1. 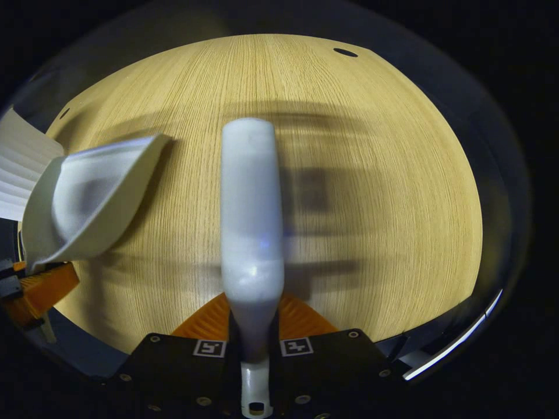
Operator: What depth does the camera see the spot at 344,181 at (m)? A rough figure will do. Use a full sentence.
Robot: The spot at 344,181 lies at roughly 0.16 meters from the camera.
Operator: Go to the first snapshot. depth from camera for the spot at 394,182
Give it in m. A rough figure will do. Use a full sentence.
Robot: Judging by eye, the spot at 394,182 is 0.17 meters from the camera.
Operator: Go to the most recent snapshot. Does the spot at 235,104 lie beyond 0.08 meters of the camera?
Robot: Yes
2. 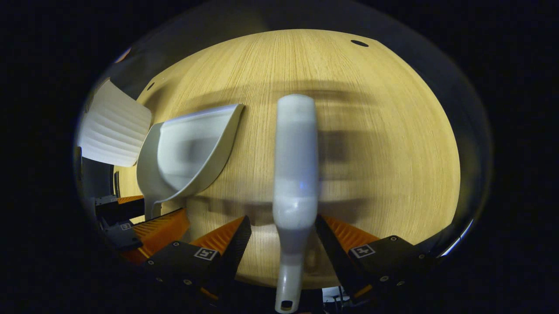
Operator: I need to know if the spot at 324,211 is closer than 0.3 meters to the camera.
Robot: Yes
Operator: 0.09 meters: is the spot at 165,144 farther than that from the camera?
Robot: Yes
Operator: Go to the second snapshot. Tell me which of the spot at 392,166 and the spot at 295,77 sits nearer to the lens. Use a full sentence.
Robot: The nearer to the camera, of the spot at 392,166 and the spot at 295,77, is the spot at 392,166.
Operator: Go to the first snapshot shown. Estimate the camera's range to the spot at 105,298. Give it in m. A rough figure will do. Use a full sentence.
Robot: Along the camera's viewing axis, the spot at 105,298 is 0.12 meters out.
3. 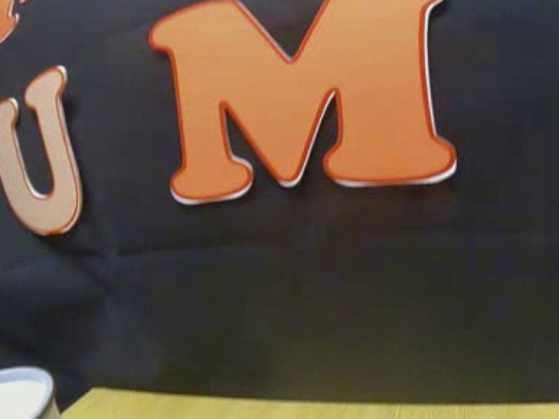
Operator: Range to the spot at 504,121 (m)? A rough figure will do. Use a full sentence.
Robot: From the viewpoint of this photo, the spot at 504,121 is 0.34 meters away.
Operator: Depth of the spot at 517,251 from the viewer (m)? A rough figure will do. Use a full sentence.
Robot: The distance from the camera to the spot at 517,251 is 0.37 meters.
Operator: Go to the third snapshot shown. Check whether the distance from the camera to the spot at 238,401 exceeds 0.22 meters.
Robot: Yes
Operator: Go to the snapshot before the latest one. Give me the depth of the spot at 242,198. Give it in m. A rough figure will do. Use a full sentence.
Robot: Looking through the camera, the spot at 242,198 is about 0.16 meters away.
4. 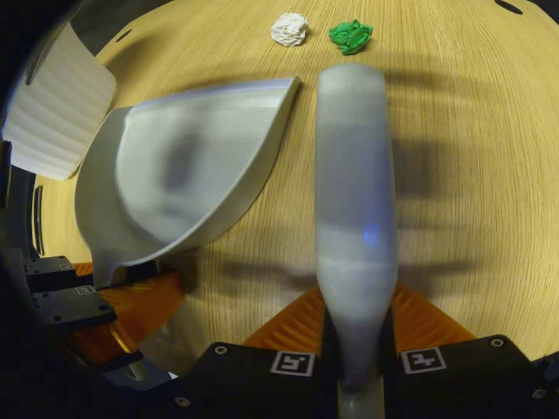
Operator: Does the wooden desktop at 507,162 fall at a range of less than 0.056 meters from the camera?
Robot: No
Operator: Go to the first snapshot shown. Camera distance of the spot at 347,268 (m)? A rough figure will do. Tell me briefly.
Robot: The depth of the spot at 347,268 is 0.15 meters.
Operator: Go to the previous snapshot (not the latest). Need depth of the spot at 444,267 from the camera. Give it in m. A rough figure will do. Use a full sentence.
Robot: The spot at 444,267 has a depth from the camera of 0.40 meters.
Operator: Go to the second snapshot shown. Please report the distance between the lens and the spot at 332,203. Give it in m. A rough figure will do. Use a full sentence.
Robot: The distance between the camera and the spot at 332,203 comes out to 0.14 meters.
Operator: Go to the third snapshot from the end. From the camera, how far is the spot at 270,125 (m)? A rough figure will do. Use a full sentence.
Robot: The camera is separated from the spot at 270,125 by 0.18 meters.
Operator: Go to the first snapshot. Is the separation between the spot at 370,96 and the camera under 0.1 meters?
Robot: No
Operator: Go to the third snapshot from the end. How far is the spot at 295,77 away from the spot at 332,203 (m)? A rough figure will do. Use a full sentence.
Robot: The spot at 295,77 and the spot at 332,203 sit about 0.22 meters from each other.
